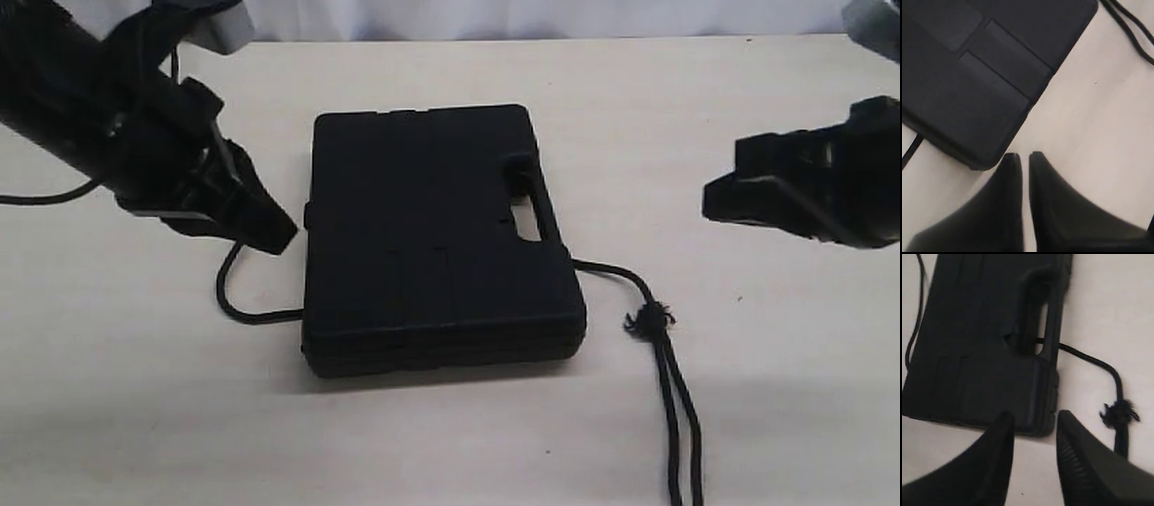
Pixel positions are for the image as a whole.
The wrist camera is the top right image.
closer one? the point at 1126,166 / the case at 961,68 the case at 961,68
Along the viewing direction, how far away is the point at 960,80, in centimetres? 20.7 cm
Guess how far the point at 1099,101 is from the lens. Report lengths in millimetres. 317 mm
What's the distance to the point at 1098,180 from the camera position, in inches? 12.0 in
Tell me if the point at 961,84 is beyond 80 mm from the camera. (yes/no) yes
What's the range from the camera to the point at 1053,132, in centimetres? 29.2 cm
